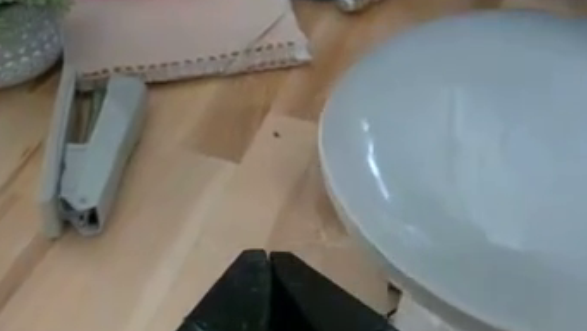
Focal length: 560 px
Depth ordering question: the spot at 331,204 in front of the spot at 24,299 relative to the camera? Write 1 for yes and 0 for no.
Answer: 0
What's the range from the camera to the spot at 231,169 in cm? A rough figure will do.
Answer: The spot at 231,169 sits about 34 cm away.
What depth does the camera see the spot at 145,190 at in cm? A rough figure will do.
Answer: I'd estimate 33 cm.
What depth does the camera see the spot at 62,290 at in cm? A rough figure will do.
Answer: Its depth is about 28 cm.
